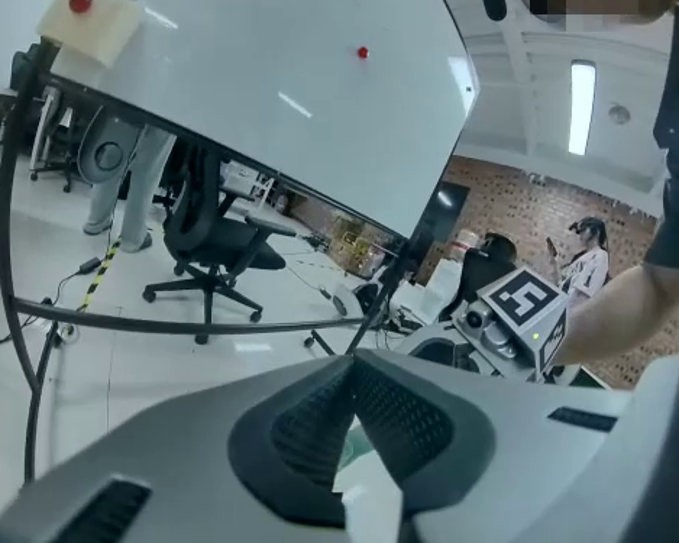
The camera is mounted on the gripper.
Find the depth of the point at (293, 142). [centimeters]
The camera is 49.0 cm from the point at (293, 142).
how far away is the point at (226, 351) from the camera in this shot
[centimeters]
Roughly 113.2 cm from the viewpoint.
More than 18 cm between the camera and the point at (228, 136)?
Yes
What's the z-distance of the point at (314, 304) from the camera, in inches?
Somewhere near 84.4 in.
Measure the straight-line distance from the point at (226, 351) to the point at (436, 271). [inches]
It's about 110.8 in.
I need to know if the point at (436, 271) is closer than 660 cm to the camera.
Yes
